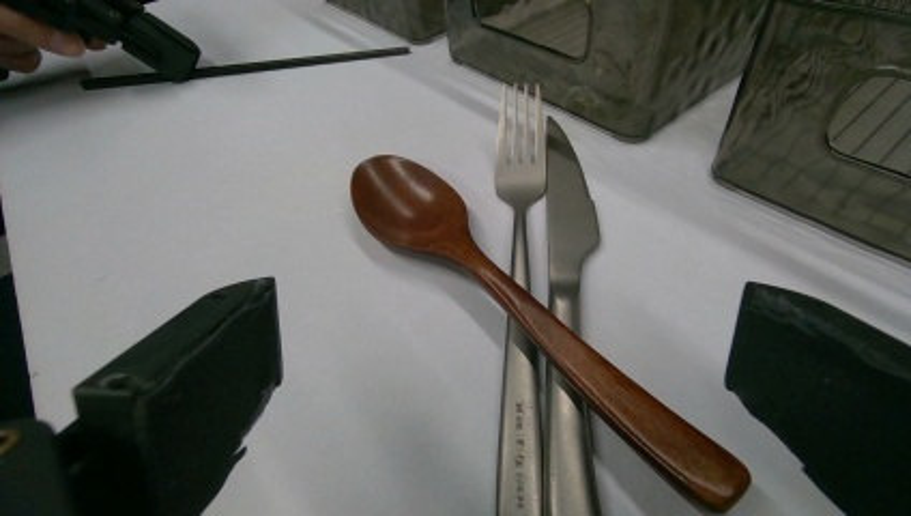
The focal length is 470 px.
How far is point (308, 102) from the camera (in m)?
0.293
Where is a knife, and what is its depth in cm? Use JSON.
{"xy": [570, 489], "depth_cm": 12.5}
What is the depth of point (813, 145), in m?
0.167
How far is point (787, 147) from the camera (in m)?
0.174
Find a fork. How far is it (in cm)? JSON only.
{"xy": [521, 179], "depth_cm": 21.5}
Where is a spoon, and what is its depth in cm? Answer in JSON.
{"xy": [409, 207], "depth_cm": 18.7}
